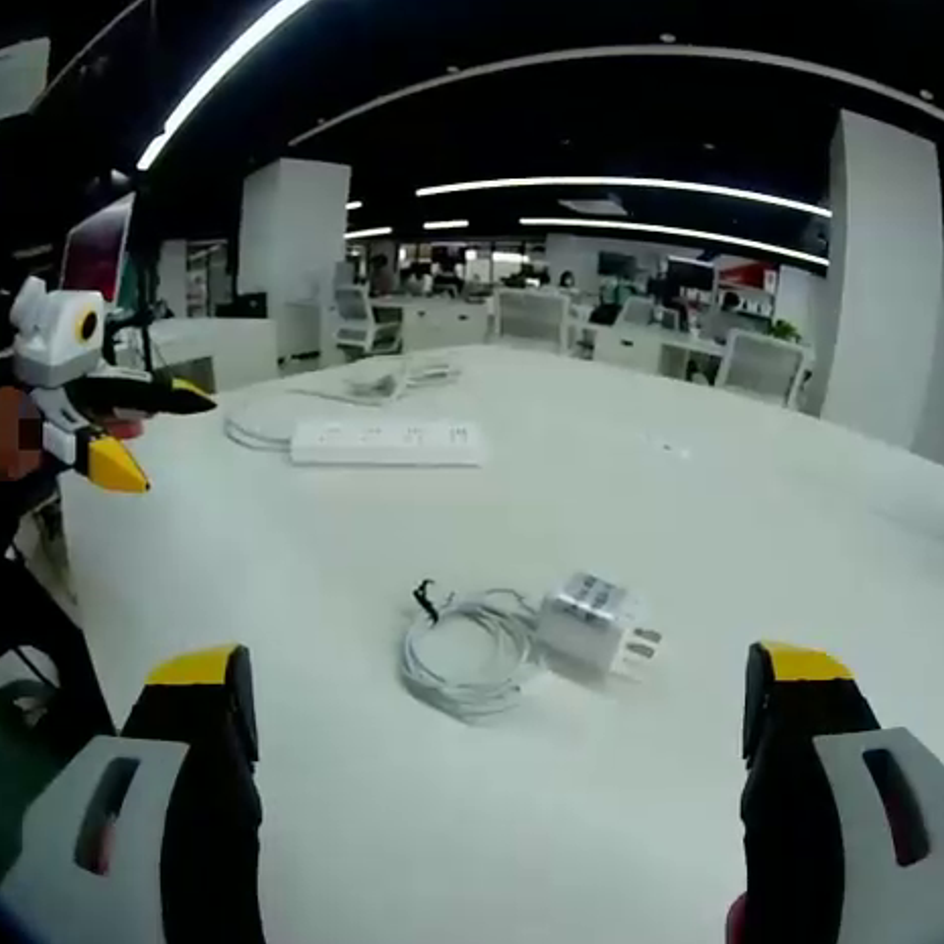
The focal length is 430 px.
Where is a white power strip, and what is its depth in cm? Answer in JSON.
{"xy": [323, 439], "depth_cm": 43.9}
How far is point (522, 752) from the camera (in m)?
0.162
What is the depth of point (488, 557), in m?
0.312
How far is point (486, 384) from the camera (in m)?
0.797
